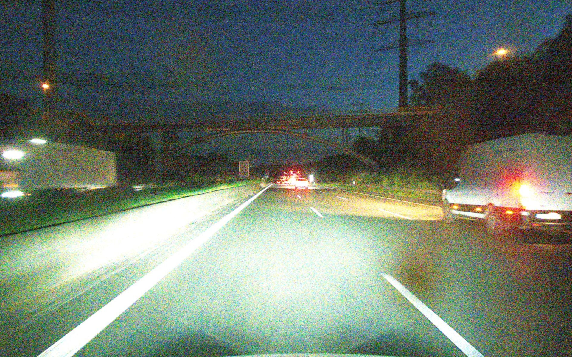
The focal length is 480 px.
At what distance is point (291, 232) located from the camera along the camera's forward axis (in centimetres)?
1368

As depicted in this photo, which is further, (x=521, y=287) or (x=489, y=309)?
(x=521, y=287)

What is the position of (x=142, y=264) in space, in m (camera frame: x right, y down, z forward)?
(-2.59, 1.49, 8.39)

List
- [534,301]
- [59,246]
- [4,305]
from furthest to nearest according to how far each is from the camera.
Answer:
1. [59,246]
2. [534,301]
3. [4,305]

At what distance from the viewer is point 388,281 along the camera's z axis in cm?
717

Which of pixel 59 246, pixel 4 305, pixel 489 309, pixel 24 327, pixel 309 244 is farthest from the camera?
pixel 309 244

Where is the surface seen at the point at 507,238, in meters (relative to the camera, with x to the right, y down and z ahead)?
(5.76, 1.60, 12.80)

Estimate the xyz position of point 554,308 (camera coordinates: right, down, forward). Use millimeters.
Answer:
(3196, 1532, 5830)

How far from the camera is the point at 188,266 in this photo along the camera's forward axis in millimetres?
8246

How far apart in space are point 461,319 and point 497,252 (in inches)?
221

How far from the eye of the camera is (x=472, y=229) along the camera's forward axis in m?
14.9

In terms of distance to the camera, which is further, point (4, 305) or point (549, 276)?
point (549, 276)

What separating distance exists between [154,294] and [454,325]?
12.2 ft

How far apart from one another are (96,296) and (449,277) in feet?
17.1

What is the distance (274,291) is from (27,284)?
9.99 feet

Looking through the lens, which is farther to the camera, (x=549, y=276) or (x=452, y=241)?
(x=452, y=241)

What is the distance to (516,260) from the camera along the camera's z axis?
938cm

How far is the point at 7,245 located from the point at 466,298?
5.61 m

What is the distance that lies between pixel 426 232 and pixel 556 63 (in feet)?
126

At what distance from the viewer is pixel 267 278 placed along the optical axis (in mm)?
7404

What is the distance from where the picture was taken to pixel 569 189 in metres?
11.1

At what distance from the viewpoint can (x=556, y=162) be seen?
11.2 m

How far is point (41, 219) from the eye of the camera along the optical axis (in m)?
6.52
